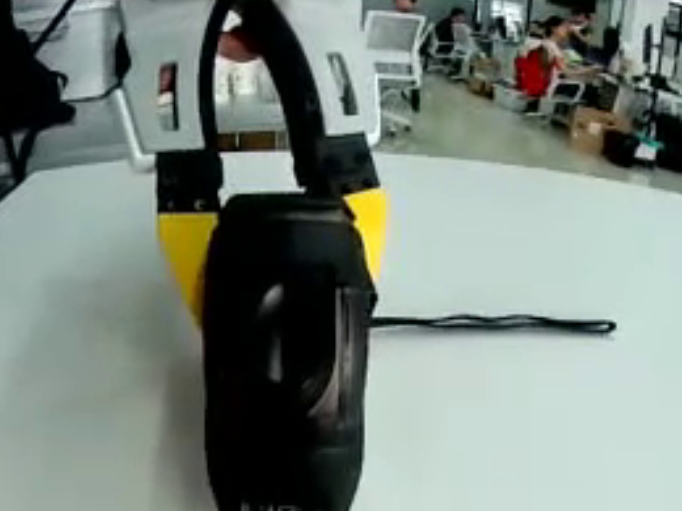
Input: Camera-to-point at (460, 428) range (centimeters)? Digits only.
Output: 20.9
Input: For this image, determine the depth of the point at (344, 362). I need it in centimeters. Digits only.
Output: 14.2
Input: quick check: the point at (667, 11) or the point at (190, 347) closer to cam?
Output: point at (190, 347)
Input: Of the point at (350, 307) and the point at (525, 391), is the latter farther from the camera?
Output: yep
